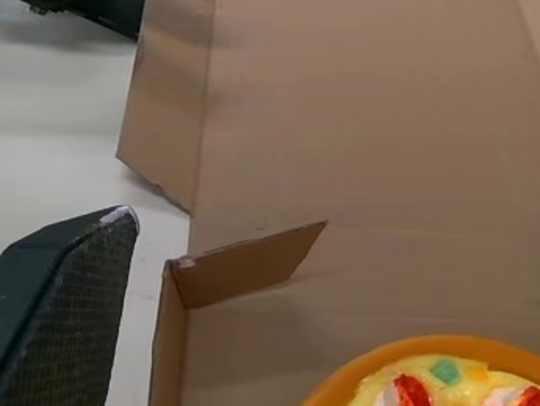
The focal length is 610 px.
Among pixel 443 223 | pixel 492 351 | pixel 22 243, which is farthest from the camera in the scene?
pixel 443 223

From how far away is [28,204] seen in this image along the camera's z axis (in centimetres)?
29.6

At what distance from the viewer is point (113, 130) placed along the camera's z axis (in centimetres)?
32.3

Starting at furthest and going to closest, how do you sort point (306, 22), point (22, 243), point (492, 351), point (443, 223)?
1. point (306, 22)
2. point (443, 223)
3. point (492, 351)
4. point (22, 243)

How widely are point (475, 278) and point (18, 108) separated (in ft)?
0.807

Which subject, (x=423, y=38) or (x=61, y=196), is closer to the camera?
(x=61, y=196)

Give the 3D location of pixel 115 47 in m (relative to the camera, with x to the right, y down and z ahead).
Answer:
(-0.090, -0.090, 0.358)

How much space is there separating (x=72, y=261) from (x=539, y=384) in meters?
0.224

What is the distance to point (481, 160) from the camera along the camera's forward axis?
0.334 meters

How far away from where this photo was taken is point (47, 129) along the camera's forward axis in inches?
12.61

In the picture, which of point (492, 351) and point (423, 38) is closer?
point (492, 351)

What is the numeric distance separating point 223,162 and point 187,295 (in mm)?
84

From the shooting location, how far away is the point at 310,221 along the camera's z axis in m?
0.302

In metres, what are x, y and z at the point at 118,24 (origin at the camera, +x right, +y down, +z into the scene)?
(-0.088, -0.104, 0.359)

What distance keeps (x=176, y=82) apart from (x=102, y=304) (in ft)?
0.881

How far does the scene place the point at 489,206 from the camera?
0.317 meters

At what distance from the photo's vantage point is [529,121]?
0.353m

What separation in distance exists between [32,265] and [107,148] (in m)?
0.251

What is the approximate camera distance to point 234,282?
0.265 meters

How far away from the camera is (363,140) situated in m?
0.334

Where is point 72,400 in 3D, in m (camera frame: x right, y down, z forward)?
(-0.023, 0.023, 0.075)

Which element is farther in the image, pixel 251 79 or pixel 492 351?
pixel 251 79

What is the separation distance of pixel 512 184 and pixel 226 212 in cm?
15.3
